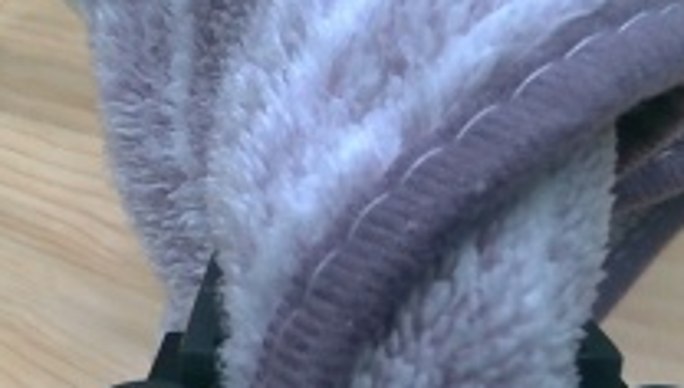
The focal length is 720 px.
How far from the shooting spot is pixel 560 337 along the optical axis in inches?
2.71

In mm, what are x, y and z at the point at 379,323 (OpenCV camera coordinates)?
(3, 12, 66)

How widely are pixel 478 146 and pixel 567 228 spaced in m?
0.013

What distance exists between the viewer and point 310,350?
0.212 feet

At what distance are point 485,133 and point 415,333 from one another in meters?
0.019

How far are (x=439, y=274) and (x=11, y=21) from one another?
1.029 ft

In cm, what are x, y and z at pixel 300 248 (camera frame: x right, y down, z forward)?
(-0.4, 0.5, 6.7)

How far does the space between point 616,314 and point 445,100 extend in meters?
0.153

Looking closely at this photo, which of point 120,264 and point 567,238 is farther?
point 120,264

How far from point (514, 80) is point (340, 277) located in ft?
0.077

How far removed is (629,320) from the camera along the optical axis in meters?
0.196

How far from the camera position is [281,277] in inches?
2.64

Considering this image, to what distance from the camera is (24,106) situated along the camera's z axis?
10.95 inches

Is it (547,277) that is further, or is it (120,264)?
(120,264)

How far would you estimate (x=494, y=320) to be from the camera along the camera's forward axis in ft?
0.217

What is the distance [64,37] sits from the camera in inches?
12.33

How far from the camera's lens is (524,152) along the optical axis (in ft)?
0.213

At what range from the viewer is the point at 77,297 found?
208 millimetres

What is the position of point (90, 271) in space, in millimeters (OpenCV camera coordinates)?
(-78, 24, 216)

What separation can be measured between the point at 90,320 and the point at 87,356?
0.013 metres
